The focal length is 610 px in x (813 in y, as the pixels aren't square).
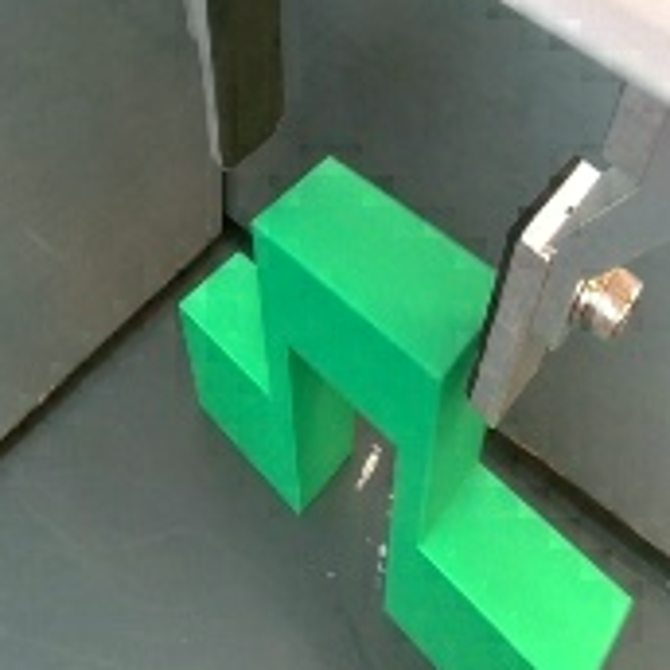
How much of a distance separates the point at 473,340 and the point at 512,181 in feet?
0.37

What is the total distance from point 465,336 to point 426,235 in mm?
27

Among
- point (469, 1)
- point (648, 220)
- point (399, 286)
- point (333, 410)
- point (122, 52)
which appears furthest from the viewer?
point (122, 52)

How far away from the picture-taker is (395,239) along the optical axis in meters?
0.16

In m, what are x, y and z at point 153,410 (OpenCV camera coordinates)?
(-0.076, 0.024, 0.255)

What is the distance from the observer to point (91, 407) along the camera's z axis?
0.26m

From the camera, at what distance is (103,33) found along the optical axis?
27.2 centimetres

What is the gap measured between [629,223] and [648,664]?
0.495 feet

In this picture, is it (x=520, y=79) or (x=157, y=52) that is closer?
(x=520, y=79)

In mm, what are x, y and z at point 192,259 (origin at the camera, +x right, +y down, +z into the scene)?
(-70, -28, 302)

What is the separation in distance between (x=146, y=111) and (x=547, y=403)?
200mm

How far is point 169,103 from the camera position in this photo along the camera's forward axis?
289mm

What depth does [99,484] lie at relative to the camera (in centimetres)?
23.6

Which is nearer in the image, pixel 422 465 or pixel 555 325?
pixel 555 325

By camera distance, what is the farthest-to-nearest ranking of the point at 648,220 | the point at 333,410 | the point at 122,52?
the point at 122,52 → the point at 333,410 → the point at 648,220

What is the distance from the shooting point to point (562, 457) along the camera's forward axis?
22.6 centimetres

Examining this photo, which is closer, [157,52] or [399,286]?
[399,286]

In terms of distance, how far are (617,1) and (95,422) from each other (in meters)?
0.23

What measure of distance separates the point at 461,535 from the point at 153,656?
10.8 cm

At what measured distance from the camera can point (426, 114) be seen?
0.26 m

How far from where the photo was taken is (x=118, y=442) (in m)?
0.25

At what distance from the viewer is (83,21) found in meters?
0.27

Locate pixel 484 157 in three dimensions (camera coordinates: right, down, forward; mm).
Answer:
(59, -52, 243)
